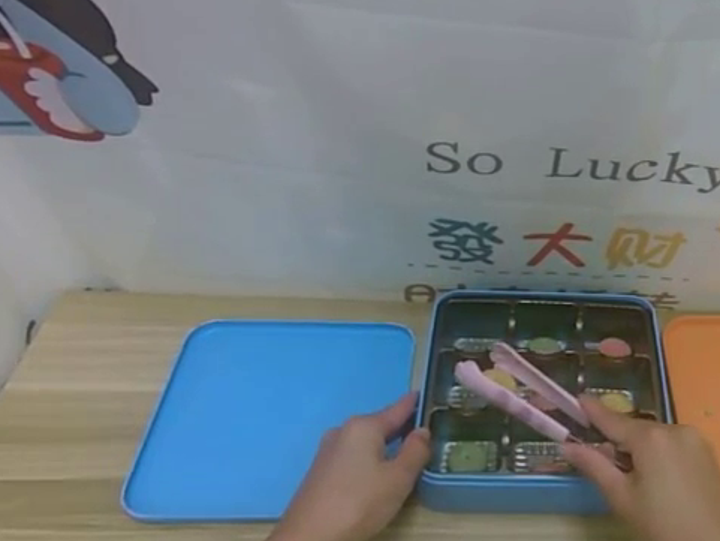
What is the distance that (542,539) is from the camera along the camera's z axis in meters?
0.542

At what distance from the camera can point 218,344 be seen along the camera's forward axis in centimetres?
68.4

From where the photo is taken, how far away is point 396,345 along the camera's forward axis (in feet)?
2.204

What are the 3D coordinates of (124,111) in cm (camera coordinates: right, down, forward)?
(-14.7, -11.6, 56.8)

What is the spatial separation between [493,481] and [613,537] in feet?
0.337

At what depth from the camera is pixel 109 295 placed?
0.771 metres

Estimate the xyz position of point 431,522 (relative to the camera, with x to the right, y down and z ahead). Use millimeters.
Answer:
(51, 197, 560)

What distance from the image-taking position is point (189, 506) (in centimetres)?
58.8

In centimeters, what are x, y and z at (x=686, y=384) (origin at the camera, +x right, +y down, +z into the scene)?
(27.3, 11.1, 62.0)

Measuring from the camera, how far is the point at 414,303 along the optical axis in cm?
70.1

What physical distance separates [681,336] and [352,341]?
28.7 cm

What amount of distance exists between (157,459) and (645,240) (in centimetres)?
39.6

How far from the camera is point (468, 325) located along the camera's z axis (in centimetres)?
67.7

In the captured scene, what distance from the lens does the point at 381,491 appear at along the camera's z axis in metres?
0.493

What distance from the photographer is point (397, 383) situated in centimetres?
64.7
